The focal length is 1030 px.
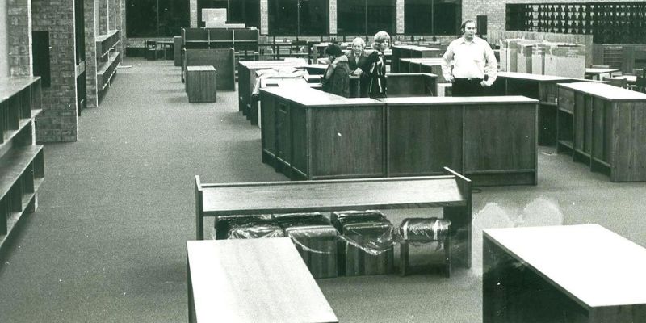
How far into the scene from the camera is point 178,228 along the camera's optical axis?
8352 millimetres

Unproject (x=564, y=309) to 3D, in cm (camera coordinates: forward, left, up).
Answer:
(470, -110, -68)

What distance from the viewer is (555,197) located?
9555 millimetres

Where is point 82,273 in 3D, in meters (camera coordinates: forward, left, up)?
(7.02, 1.64, -0.76)

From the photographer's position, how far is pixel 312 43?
2877cm

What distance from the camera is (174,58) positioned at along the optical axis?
33.4 metres

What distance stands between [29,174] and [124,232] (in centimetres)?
124

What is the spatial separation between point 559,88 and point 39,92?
19.8 feet

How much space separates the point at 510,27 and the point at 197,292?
24.9m

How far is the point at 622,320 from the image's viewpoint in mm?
3814

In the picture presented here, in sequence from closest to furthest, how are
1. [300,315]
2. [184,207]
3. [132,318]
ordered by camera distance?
[300,315] < [132,318] < [184,207]

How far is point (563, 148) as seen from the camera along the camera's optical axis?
12375 mm

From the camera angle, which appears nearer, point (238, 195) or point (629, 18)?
point (238, 195)

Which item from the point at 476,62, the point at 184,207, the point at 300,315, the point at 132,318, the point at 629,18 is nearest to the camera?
the point at 300,315

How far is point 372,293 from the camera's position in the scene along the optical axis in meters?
6.49

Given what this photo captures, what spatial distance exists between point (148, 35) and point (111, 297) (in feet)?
98.1

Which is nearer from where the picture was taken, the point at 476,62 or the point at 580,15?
the point at 476,62

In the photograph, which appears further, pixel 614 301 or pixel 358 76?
pixel 358 76

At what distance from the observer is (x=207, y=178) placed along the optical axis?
1081 cm

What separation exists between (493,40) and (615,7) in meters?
3.51

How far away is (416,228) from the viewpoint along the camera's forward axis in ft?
22.7

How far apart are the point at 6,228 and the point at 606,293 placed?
4951mm

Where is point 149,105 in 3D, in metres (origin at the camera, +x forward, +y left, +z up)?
(19.25, 3.24, 1.05)
